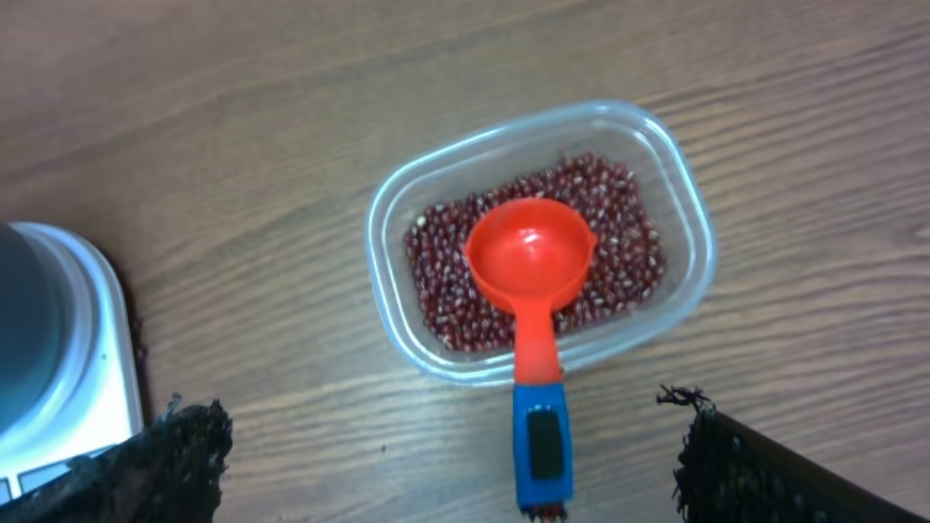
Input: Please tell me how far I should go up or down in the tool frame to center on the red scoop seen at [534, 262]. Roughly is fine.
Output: down by 4 cm
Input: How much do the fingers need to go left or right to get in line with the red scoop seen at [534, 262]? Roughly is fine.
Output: right by 4 cm
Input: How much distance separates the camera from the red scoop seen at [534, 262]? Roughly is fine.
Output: roughly 26 cm
